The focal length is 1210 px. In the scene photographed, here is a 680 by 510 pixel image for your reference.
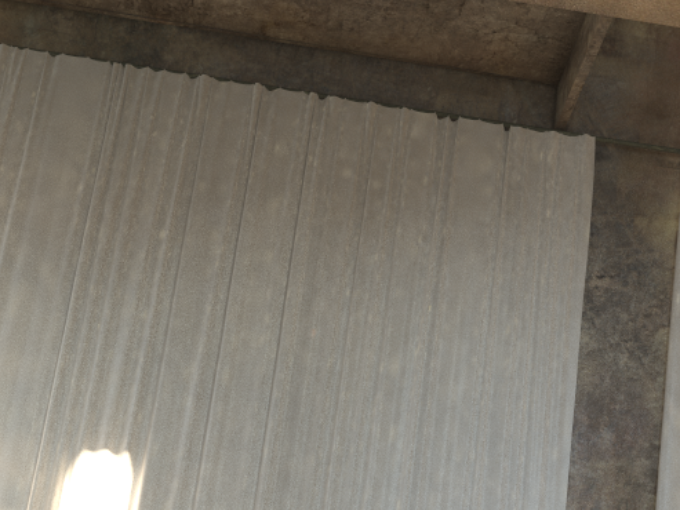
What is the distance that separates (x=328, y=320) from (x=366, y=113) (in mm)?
2418

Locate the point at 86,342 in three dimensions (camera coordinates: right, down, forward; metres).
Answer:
(-2.50, 0.85, 12.06)

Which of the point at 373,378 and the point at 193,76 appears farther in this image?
the point at 193,76

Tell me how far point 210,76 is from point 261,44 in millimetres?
742

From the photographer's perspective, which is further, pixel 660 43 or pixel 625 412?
pixel 660 43

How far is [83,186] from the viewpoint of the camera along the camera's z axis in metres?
12.8

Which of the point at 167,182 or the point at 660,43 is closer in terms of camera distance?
the point at 167,182

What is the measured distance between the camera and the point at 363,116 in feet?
44.1

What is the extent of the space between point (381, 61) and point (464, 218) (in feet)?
6.96

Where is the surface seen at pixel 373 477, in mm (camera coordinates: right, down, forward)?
(321, 2126, 11615)

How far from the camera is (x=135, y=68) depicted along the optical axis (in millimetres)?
13542

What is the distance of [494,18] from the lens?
13.2m

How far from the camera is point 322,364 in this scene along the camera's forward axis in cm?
1214

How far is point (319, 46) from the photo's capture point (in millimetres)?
13943

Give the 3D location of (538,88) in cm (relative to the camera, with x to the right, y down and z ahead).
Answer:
(218, -177, 1396)

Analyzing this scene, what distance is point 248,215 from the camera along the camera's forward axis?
12.8m

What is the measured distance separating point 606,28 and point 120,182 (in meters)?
5.00

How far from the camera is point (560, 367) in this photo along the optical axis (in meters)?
12.3

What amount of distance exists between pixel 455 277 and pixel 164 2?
14.0 ft

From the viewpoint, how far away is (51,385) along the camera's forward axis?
1190 cm

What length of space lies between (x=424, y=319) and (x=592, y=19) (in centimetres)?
328

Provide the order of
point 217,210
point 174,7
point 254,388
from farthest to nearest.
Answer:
point 174,7 > point 217,210 > point 254,388

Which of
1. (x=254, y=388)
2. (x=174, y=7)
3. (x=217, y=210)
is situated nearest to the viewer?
(x=254, y=388)
